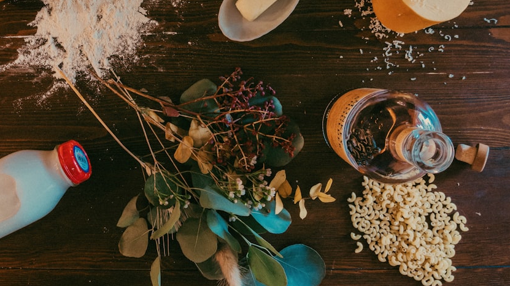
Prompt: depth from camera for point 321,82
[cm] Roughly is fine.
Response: Approximately 61 cm.

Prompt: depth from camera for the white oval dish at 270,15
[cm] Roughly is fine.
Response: Approximately 60 cm.

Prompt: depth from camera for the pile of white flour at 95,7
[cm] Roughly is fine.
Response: Approximately 61 cm.

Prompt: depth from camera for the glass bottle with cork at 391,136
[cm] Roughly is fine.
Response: Approximately 52 cm.

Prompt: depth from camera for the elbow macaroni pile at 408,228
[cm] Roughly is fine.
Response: Approximately 60 cm.

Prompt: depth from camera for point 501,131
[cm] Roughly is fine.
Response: Approximately 61 cm.

